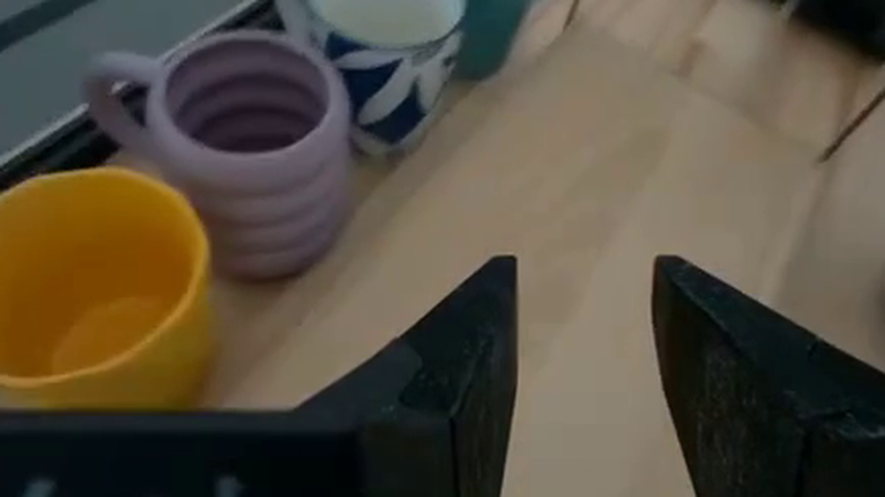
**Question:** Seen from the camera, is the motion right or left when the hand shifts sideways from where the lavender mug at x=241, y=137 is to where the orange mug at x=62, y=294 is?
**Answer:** Left

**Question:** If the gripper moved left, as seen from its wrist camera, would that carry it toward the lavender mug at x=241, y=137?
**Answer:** Yes

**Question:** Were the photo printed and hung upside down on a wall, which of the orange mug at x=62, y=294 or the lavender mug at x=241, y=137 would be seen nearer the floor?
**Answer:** The lavender mug

